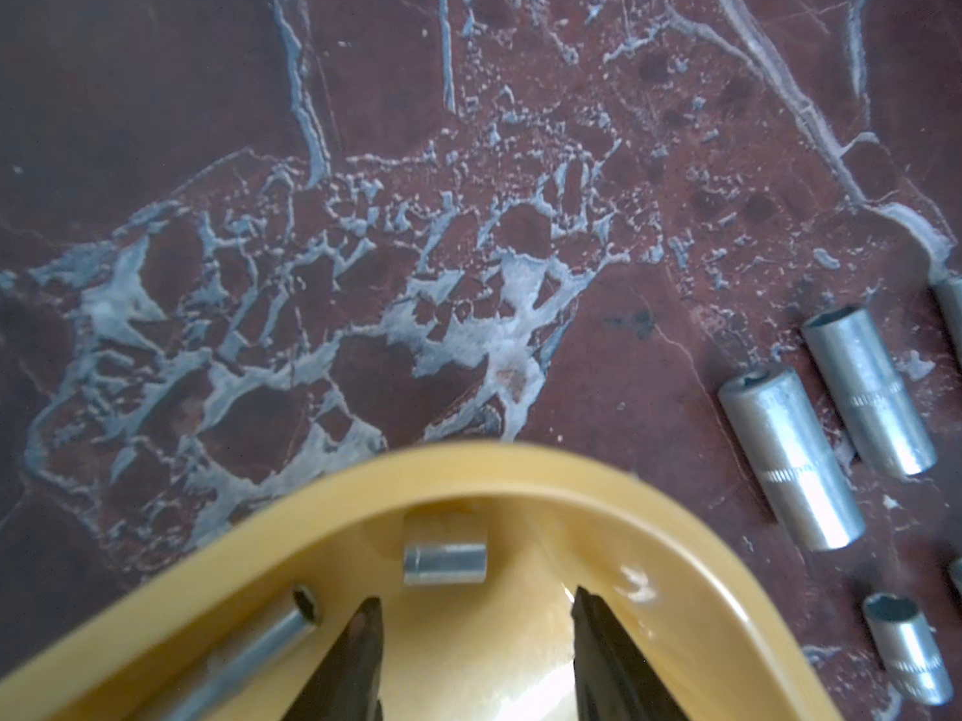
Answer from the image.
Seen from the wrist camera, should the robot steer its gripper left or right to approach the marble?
Left
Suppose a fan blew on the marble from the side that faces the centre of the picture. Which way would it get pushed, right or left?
Left
